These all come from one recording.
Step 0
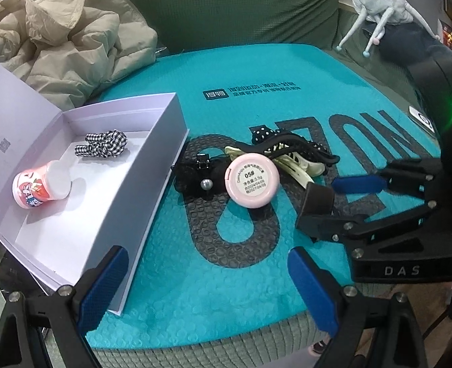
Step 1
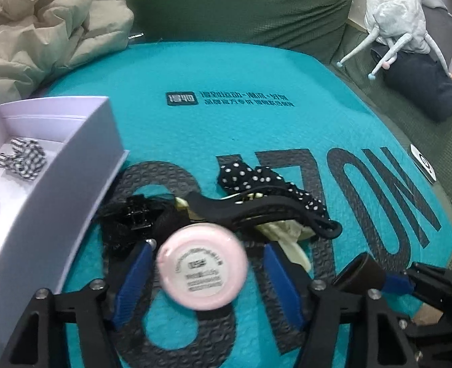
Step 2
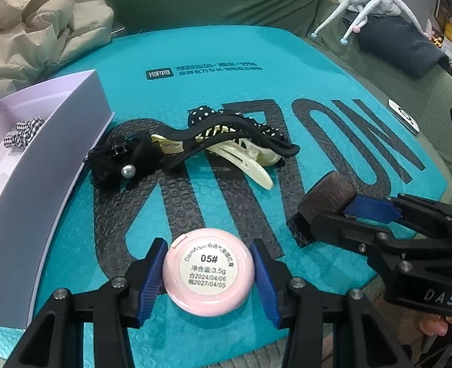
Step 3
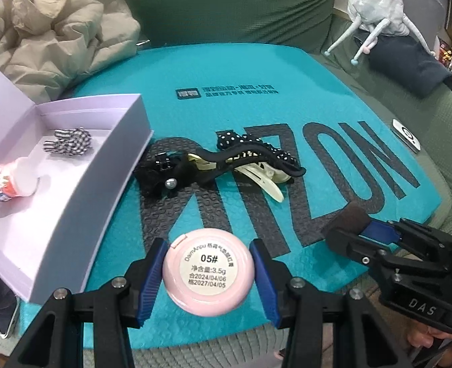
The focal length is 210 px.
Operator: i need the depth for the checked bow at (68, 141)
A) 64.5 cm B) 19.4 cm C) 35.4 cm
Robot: B) 19.4 cm
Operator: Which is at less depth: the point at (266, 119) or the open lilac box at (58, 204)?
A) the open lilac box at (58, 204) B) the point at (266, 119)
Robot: A) the open lilac box at (58, 204)
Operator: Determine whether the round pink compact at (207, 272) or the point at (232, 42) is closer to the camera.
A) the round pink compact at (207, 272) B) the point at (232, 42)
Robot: A) the round pink compact at (207, 272)
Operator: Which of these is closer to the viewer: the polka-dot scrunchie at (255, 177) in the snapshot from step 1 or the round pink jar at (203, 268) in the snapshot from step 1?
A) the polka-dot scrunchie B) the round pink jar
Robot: B) the round pink jar
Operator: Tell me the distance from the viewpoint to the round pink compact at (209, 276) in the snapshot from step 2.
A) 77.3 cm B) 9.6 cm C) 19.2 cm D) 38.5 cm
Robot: B) 9.6 cm
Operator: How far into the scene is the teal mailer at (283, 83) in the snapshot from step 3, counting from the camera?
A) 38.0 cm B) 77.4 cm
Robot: A) 38.0 cm
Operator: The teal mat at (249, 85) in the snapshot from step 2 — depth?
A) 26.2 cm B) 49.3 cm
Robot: A) 26.2 cm
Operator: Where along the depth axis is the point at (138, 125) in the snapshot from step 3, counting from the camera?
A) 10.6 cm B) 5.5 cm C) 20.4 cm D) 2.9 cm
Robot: C) 20.4 cm
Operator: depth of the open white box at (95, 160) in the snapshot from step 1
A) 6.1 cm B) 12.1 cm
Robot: B) 12.1 cm
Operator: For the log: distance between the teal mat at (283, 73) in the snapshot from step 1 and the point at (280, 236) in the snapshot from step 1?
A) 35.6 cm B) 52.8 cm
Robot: A) 35.6 cm
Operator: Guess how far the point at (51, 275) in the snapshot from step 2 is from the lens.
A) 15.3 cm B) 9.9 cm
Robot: B) 9.9 cm
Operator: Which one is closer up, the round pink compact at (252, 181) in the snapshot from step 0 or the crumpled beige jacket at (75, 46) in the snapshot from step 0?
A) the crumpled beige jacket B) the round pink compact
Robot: B) the round pink compact
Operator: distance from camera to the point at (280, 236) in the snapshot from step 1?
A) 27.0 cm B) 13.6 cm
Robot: B) 13.6 cm
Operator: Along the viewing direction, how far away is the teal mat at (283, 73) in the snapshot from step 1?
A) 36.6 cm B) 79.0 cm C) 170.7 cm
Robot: A) 36.6 cm
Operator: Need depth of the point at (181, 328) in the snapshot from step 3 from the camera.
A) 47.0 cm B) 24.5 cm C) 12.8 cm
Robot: C) 12.8 cm
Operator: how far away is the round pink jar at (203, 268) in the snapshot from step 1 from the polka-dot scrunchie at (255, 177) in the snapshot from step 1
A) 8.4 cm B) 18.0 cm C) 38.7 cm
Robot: A) 8.4 cm
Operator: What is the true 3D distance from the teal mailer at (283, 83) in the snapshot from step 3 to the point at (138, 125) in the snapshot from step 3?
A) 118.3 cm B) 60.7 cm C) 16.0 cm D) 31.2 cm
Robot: D) 31.2 cm
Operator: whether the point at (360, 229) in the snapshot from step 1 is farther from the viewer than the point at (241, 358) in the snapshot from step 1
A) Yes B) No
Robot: A) Yes
